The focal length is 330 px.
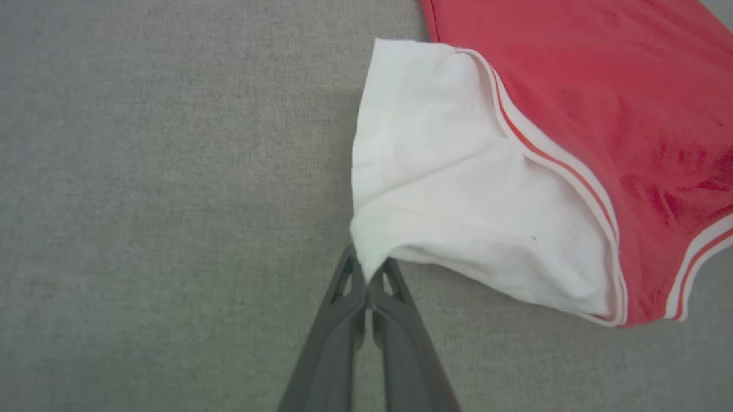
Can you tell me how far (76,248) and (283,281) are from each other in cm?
9.4

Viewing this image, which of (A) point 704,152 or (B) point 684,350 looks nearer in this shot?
(B) point 684,350

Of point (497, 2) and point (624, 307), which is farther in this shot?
point (497, 2)

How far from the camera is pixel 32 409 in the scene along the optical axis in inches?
4.67

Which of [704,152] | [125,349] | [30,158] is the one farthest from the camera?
[704,152]

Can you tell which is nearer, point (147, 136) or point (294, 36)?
point (147, 136)

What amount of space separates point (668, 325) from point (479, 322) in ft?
0.374

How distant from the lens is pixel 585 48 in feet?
0.757

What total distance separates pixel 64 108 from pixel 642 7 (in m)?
0.434

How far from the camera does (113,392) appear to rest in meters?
0.125

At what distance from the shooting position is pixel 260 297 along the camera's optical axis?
5.75 inches

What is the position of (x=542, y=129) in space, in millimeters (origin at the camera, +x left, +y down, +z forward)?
(-101, -44, 184)

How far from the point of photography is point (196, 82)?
186 millimetres

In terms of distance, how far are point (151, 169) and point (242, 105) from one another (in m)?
0.057

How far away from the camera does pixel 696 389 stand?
0.157 meters

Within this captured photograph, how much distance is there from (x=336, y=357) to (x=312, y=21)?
0.720ft

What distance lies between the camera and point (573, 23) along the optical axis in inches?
9.76

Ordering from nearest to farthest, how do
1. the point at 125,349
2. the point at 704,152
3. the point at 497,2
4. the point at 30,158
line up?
1. the point at 125,349
2. the point at 30,158
3. the point at 704,152
4. the point at 497,2

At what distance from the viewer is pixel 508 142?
167 mm

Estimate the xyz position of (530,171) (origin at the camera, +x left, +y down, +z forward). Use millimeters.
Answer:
(-84, -18, 165)

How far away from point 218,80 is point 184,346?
0.465 ft

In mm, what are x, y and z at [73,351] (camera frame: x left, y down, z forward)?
(121, 60, 128)

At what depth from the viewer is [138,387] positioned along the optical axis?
0.128m
